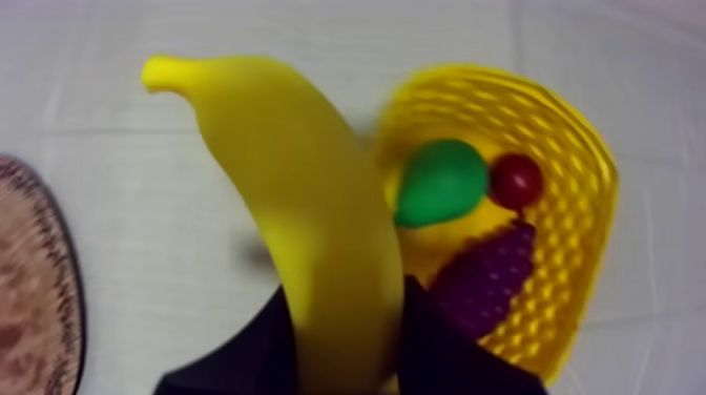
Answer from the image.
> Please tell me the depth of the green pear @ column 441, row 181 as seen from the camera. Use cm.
28.2 centimeters
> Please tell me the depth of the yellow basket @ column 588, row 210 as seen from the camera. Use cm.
27.1 centimeters
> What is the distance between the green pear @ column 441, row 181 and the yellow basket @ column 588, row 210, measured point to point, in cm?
11.5 centimeters
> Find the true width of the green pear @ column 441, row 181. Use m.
0.066 meters
